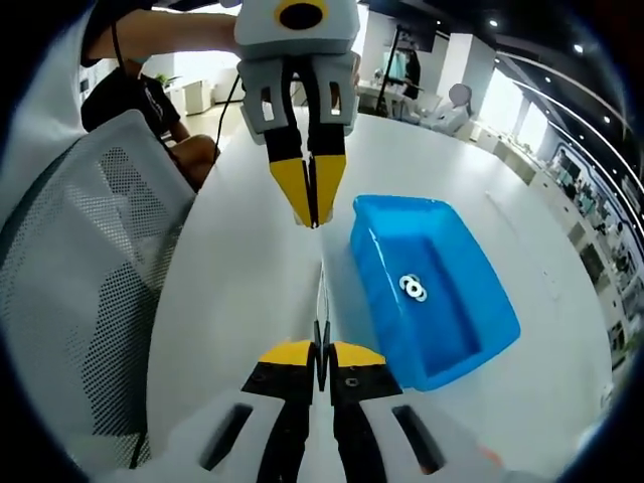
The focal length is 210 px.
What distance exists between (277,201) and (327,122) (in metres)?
0.15

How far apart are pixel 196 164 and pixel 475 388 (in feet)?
3.01

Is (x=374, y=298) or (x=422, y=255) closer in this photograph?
(x=374, y=298)

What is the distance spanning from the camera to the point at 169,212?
0.688 ft

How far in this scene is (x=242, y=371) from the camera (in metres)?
0.13

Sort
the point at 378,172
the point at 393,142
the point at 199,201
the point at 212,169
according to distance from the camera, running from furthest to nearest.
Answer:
the point at 393,142, the point at 378,172, the point at 212,169, the point at 199,201

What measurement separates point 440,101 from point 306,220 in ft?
11.77

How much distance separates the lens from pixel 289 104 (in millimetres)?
116

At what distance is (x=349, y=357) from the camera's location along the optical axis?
89 mm

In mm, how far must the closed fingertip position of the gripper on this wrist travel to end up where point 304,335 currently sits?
34

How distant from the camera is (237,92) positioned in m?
3.02

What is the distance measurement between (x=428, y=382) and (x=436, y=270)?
0.474 ft

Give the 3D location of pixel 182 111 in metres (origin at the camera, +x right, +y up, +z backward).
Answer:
(-2.168, 2.062, -2.211)

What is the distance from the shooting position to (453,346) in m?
0.15

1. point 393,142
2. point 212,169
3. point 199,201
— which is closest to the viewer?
point 199,201

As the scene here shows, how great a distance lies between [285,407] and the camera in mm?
51

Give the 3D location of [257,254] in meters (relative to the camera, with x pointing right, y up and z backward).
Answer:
(-0.065, -0.008, -0.198)

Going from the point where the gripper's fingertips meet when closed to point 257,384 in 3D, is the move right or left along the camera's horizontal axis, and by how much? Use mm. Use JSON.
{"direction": "left", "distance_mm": 28}

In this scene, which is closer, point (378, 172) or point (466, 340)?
point (466, 340)

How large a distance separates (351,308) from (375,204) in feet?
0.32

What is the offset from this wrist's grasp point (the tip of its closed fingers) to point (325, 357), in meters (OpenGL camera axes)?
(-0.004, -0.004, 0.013)

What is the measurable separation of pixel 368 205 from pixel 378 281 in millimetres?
72

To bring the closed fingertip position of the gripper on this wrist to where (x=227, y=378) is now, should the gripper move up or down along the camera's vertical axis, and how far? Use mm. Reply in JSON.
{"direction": "down", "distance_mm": 34}

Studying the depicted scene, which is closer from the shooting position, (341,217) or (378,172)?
(341,217)

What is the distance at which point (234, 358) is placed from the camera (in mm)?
131

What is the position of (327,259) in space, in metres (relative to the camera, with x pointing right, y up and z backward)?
(0.003, -0.012, -0.205)

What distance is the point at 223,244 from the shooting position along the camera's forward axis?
199 mm
